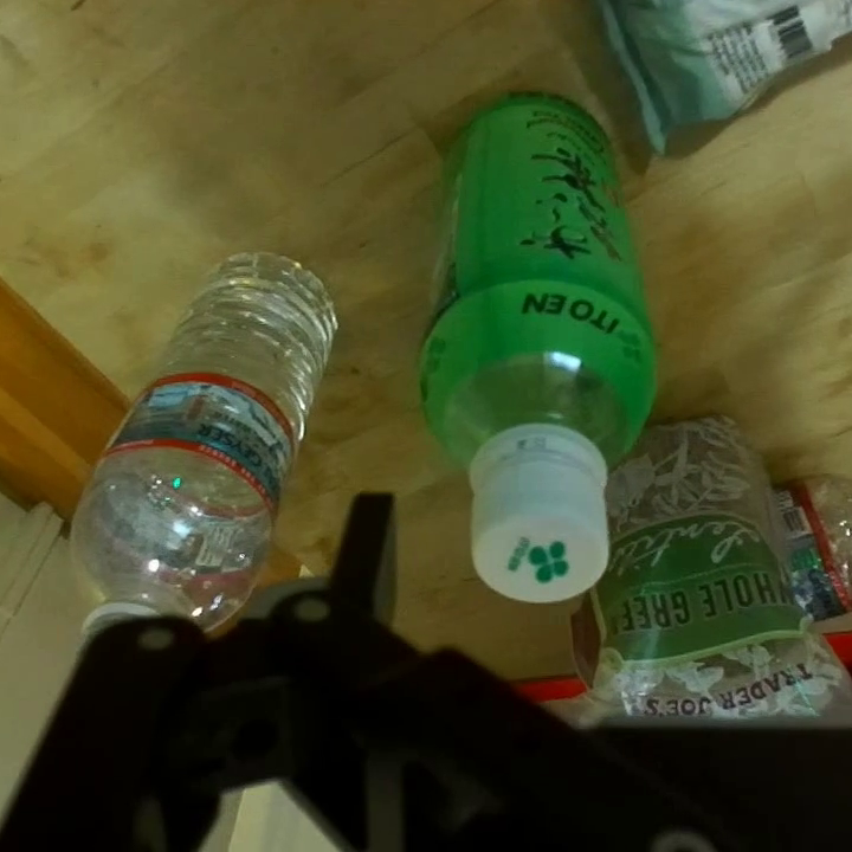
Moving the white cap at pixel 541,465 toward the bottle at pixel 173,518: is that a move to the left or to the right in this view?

left

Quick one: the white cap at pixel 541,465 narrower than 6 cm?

yes

